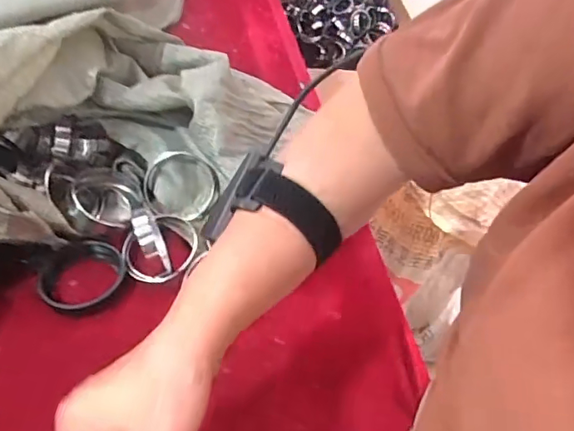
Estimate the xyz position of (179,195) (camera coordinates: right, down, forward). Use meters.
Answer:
(-0.112, -0.024, 0.545)

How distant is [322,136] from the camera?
301mm

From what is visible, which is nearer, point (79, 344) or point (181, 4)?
point (79, 344)

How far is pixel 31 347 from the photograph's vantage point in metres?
0.45

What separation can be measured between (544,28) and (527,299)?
0.11m

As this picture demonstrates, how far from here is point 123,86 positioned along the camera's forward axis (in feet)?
1.74

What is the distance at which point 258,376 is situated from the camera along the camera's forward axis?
437mm

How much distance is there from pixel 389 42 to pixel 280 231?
4.97 inches

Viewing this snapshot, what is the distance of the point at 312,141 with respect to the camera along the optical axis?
30.2 centimetres

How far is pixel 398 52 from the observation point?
0.28 m

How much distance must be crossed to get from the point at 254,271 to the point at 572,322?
157 millimetres

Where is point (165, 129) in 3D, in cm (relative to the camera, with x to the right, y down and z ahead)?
(-13.2, -9.6, 56.0)

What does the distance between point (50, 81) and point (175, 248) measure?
0.638 ft

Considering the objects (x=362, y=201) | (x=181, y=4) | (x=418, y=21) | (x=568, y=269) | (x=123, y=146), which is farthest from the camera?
(x=181, y=4)

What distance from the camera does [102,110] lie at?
53.8 cm

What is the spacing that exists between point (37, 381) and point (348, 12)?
1533 mm

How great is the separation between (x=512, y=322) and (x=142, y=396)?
0.18m

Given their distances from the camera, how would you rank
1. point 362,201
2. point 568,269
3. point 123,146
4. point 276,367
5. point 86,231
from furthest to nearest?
1. point 123,146
2. point 86,231
3. point 276,367
4. point 362,201
5. point 568,269

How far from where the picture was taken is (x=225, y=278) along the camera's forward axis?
289 millimetres

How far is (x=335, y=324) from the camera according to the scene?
0.47m

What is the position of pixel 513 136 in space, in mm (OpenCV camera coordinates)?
(109, -39, 240)

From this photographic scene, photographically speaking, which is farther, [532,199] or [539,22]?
[532,199]

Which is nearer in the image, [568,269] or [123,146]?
[568,269]
